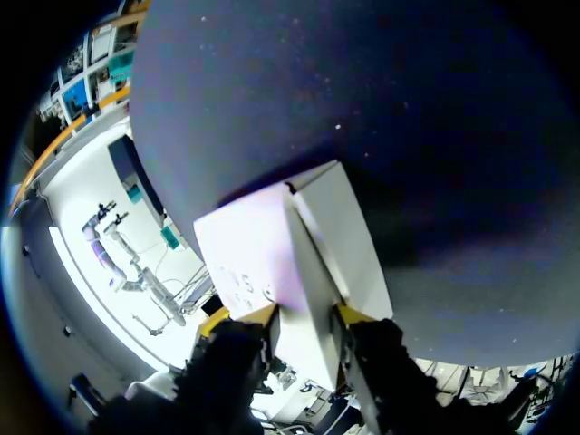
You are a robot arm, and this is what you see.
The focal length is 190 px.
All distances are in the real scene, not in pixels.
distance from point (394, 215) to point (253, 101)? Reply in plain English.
That's roughly 11.1 centimetres.
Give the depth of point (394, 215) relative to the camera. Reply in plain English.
Maybe 9.4 centimetres.
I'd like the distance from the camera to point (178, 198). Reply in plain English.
It's about 35.9 centimetres away.
